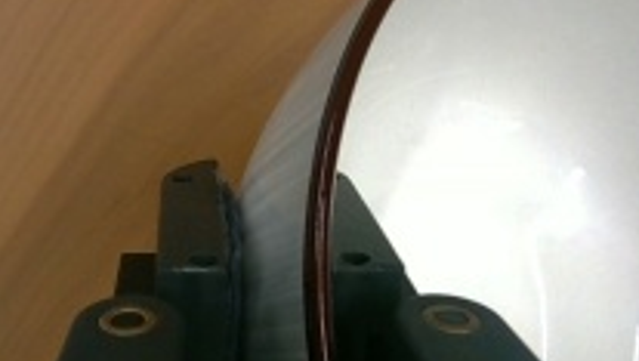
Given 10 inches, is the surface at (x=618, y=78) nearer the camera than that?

Yes.

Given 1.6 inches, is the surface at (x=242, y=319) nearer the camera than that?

No.

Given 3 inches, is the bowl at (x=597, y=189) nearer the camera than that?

No.

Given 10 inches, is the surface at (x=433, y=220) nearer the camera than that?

Yes.

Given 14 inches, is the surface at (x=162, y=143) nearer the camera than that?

Yes.

